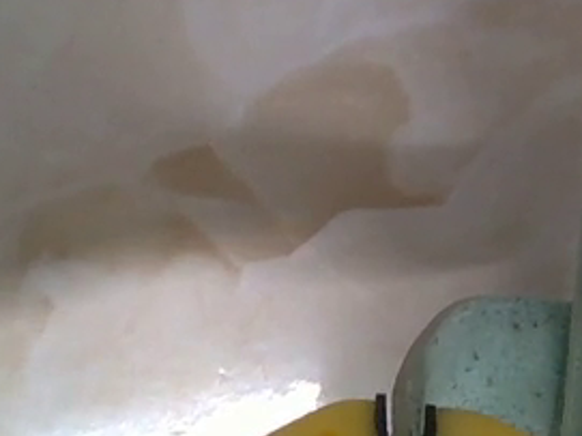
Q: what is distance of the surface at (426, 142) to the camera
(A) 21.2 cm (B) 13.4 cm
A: B
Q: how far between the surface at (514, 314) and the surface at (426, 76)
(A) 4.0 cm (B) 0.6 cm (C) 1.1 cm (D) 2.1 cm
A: A
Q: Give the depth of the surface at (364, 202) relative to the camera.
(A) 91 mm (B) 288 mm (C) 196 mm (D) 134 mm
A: D
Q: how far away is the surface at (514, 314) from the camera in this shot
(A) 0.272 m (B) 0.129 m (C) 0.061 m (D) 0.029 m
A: B
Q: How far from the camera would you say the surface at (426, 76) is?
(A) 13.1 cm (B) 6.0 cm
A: A
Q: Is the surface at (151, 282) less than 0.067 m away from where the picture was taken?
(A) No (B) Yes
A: A
